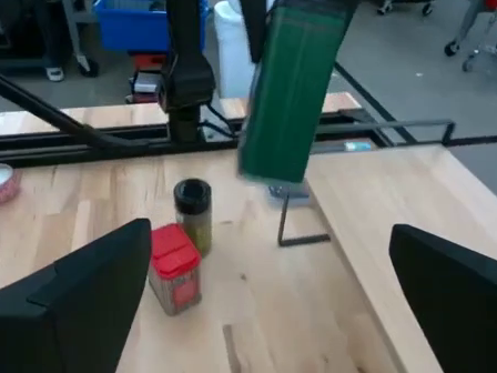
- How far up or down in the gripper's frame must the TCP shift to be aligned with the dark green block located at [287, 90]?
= up 1.4 in
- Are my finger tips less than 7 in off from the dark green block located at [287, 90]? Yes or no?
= yes
